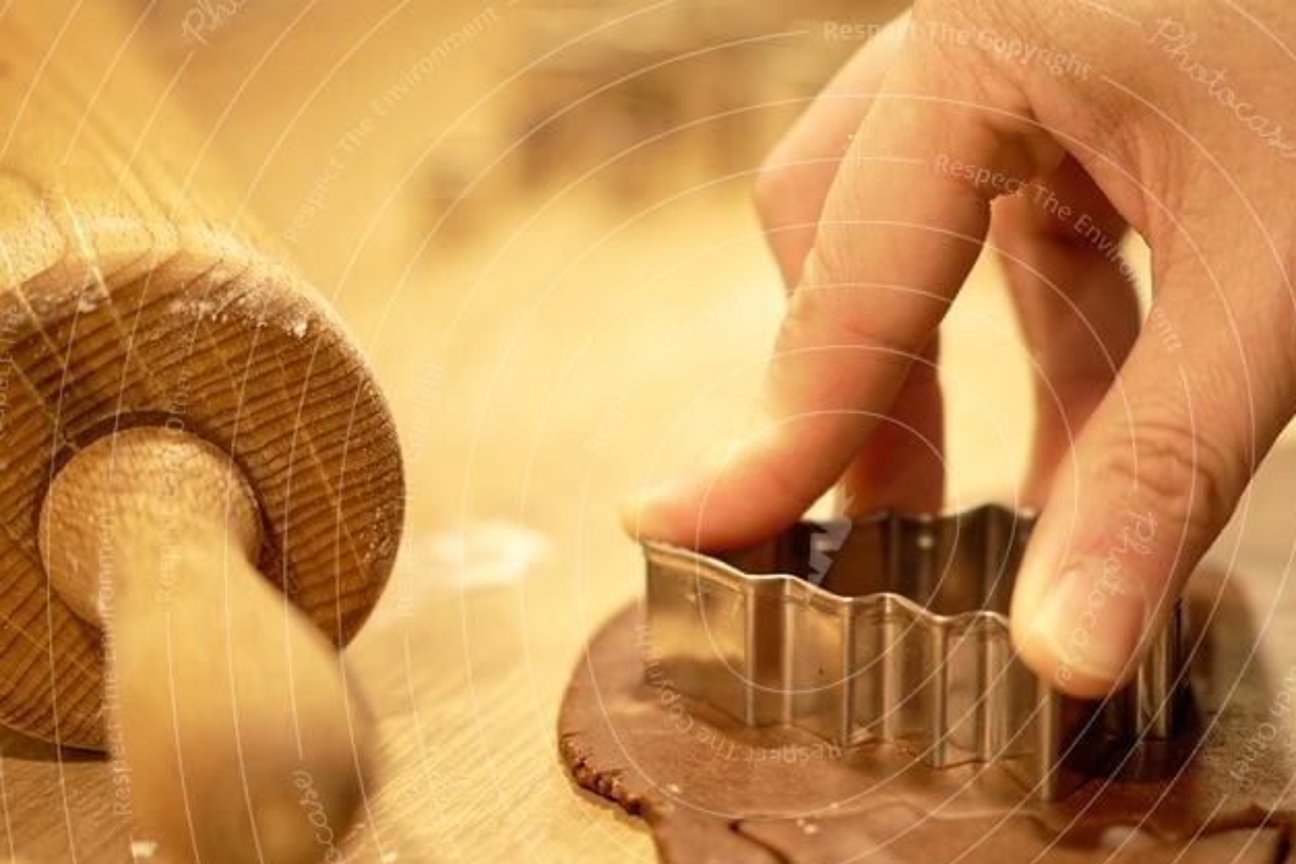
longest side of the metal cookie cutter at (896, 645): 0.068 meters
